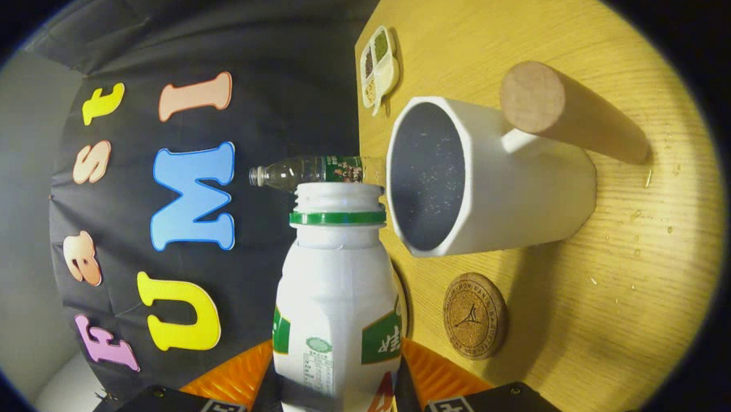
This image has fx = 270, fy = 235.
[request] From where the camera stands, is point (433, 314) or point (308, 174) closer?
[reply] Point (433, 314)
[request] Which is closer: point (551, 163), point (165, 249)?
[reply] Point (551, 163)
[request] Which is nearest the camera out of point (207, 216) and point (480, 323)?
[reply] Point (480, 323)
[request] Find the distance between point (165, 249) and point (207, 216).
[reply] About 19.6 cm
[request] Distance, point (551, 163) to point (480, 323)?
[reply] About 16.1 cm
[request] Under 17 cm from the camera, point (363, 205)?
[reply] Yes
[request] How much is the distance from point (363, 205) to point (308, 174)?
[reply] About 26.2 cm
